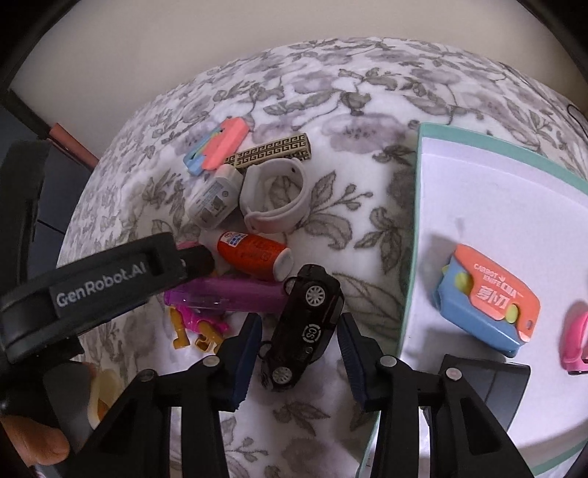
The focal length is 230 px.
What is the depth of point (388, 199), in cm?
14.3
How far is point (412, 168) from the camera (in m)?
0.143
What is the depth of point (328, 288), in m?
0.108
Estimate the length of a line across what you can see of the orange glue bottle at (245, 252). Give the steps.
Actual span ≈ 2.5 cm
Edges: (239, 270), (252, 234)
Apparent span = √((252 - 239)² + (270 - 234)²) = 38 px
